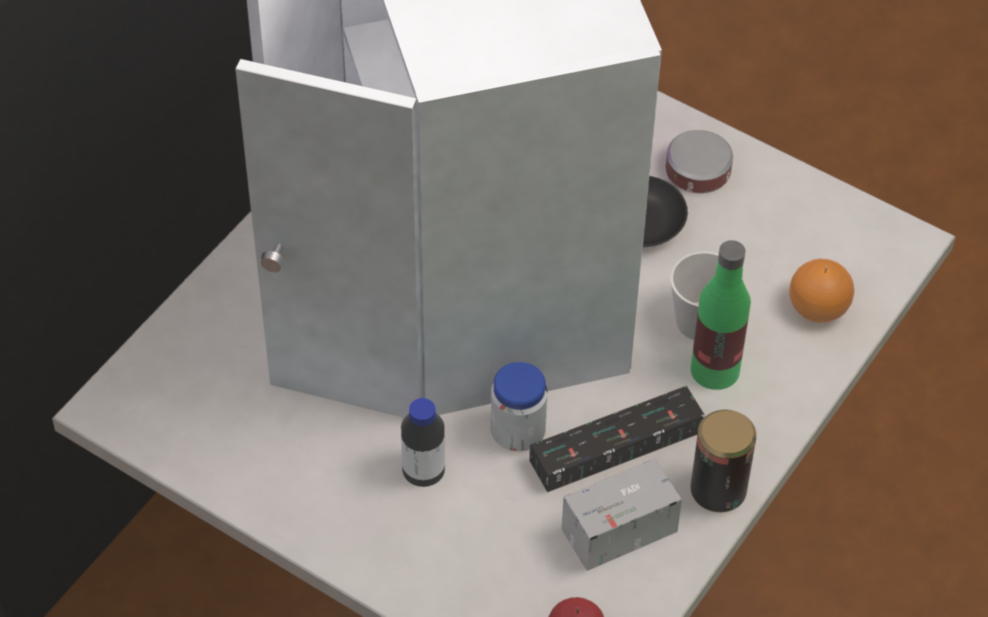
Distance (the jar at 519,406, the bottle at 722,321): 0.26 metres
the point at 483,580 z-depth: 2.72 metres
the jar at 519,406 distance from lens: 2.75 metres
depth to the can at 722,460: 2.68 metres
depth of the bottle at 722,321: 2.77 metres
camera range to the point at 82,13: 2.86 metres
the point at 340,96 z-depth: 2.42 metres
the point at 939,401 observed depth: 3.78 metres
